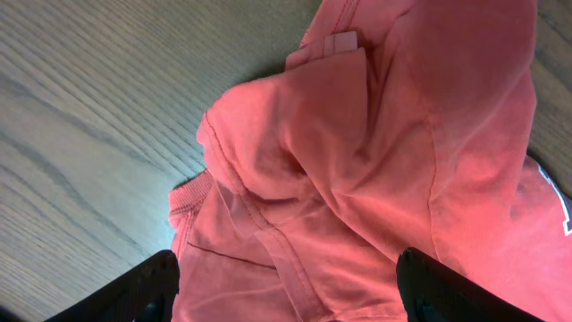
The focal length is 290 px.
**how far in front of the tool tip is the fabric @ [358, 153], along the approach**
83 mm

**how far left or right do the fingers have to go to be in line with the fabric @ [358, 153]**
41 mm right

**How far should the fingers shift up or down, in the wrist frame, to be in line with the fabric @ [358, 153]?**
2 mm up

